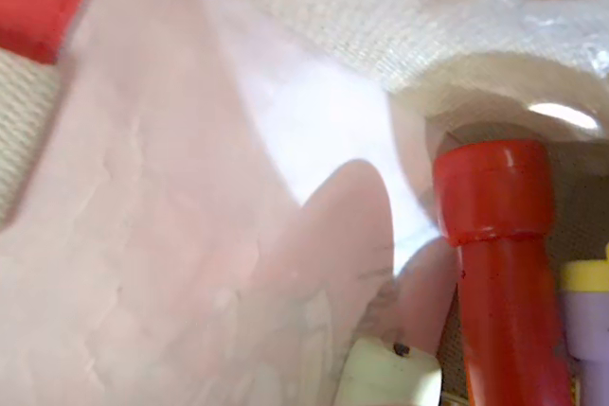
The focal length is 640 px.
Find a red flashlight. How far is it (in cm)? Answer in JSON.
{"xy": [496, 201], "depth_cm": 23.3}
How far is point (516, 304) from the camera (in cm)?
22.6
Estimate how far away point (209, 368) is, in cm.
20.3
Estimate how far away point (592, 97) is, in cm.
16.7
